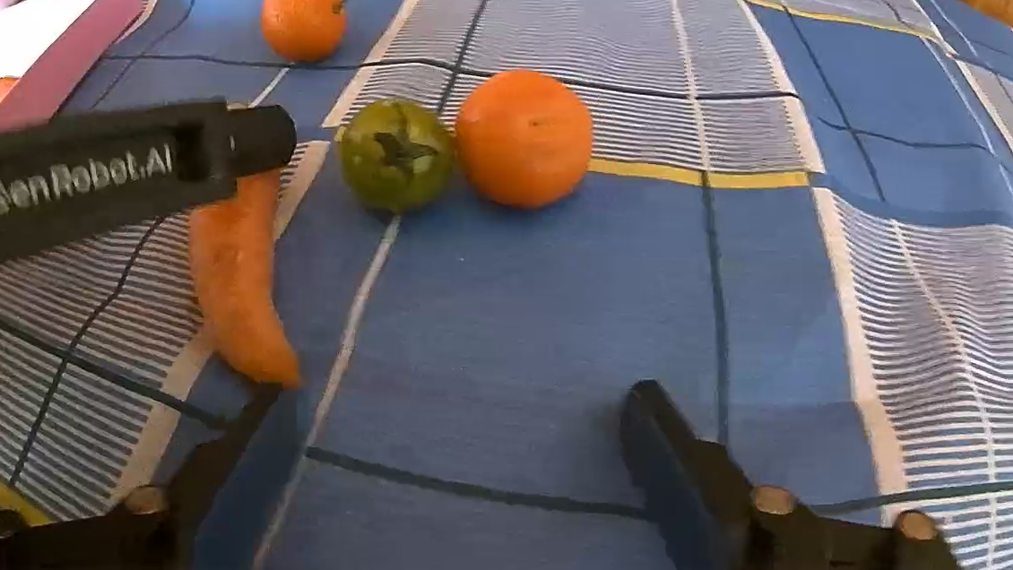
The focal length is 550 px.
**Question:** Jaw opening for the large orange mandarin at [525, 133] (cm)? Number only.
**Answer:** 3.7

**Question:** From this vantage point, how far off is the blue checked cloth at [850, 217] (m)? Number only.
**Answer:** 0.148

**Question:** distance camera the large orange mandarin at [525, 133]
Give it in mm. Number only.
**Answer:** 144

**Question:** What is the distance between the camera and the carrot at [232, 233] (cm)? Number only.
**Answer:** 13.4

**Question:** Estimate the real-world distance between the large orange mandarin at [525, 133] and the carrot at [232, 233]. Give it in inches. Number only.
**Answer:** 3.2

